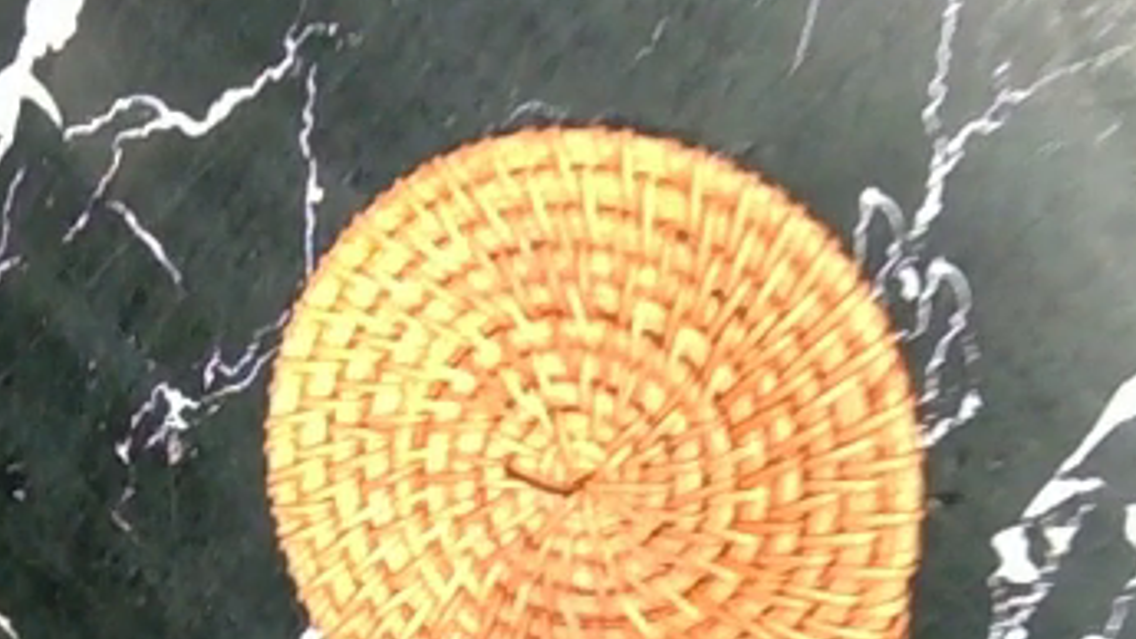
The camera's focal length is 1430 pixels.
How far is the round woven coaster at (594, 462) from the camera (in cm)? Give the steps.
Actual size ≈ 9.9 cm
Edge pixels: (312, 277), (903, 630)
Size in the image = sqrt((903 - 312)^2 + (630 - 277)^2) = 688 px
Depth = focal length * actual size / size in the image = 1430 * 9.9 / 688 = 20.6 cm
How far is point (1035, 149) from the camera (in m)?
0.18
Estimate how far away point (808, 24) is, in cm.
18.9
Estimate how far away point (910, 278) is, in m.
0.19
